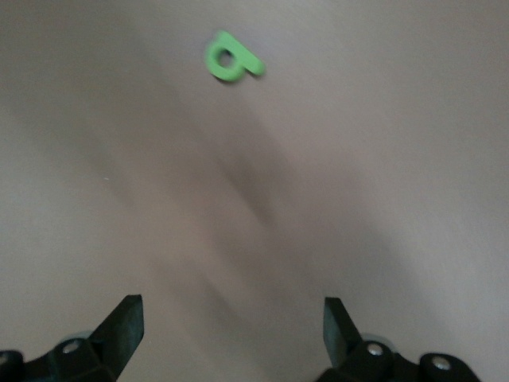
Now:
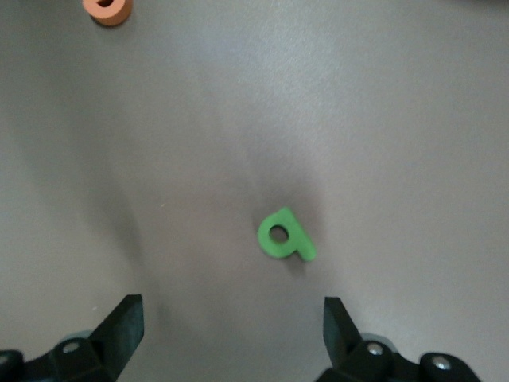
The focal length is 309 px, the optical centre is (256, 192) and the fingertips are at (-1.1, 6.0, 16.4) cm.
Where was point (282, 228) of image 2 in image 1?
[228, 52]
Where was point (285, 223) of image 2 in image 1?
[228, 46]
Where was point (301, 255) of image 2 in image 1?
[252, 71]
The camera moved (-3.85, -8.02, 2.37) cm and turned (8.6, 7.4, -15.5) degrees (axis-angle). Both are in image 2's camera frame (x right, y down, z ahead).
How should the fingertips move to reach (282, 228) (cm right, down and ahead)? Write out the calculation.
In image 1: (228, 52)
Lens distortion: small
Without the rotation = (228, 52) rotated by (-8.6, -7.4, 15.5) degrees = (221, 95)
Parallax in y = 95 - 228 = -133 px
Pixels from centre = 95 - 192 = -97 px
Depth = (focal length * move down - pixels from centre * move ahead) / parallax = (309 * (-8.02) - (-97) * 2.37) / (-133) = (-2478.18 - (-229.89)) / (-133) = -2248.29 / (-133) = 16.9 cm
Right of the camera = (x - centre x) * depth / focal length = (282 - 256) * 16.9 / 309 = 1.4 cm
Down from the camera = (y - centre y) * depth / focal length = (228 - 192) * 16.9 / 309 = 2.0 cm
From the fingertips = (right, down, depth) - fingertips = (1.4, 2.0, 16.9) - (-1.1, 6.0, 16.4) = (2.5, -4.0, 0.5) cm
Between the fingers? no
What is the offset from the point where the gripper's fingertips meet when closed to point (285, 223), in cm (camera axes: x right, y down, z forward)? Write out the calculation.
In image 1: (228, 46)
Lens distortion: small
Without the rotation = (228, 46) rotated by (-8.6, -7.4, 15.5) degrees = (223, 90)
Parallax in y = 90 - 223 = -133 px
Pixels from centre = 90 - 192 = -102 px
Depth = (focal length * move down - pixels from centre * move ahead) / parallax = (309 * (-8.02) - (-102) * 2.37) / (-133) = (-2478.18 - (-241.74)) / (-133) = -2236.44 / (-133) = 16.8 cm
Right of the camera = (x - centre x) * depth / focal length = (285 - 256) * 16.8 / 309 = 1.6 cm
Down from the camera = (y - centre y) * depth / focal length = (223 - 192) * 16.8 / 309 = 1.7 cm
From the fingertips = (right, down, depth) - fingertips = (1.6, 1.7, 16.8) - (-1.1, 6.0, 16.4) = (2.7, -4.3, 0.4) cm
Between the fingers? no
